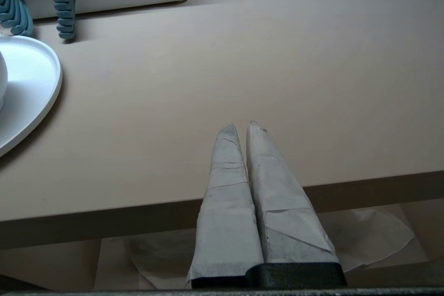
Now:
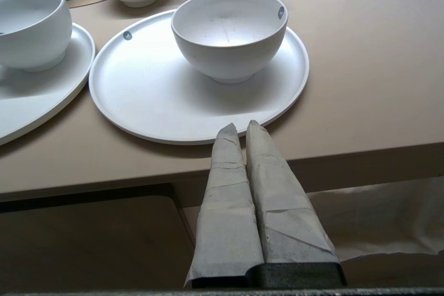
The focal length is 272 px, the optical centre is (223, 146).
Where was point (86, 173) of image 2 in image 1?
out of view
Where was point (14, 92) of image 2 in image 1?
out of view
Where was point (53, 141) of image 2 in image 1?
out of view
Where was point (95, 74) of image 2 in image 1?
out of view
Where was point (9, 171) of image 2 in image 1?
out of view
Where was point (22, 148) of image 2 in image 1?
out of view
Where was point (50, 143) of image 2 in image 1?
out of view
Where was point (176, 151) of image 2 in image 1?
out of view
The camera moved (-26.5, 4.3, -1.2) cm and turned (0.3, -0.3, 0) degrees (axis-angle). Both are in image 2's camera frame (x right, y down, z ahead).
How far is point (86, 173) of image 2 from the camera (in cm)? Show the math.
Same point in image 1: out of view, so can't triangulate
Estimated depth ≈ 22.0 cm
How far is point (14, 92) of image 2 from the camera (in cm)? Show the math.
Same point in image 1: out of view, so can't triangulate
Estimated depth ≈ 30.0 cm
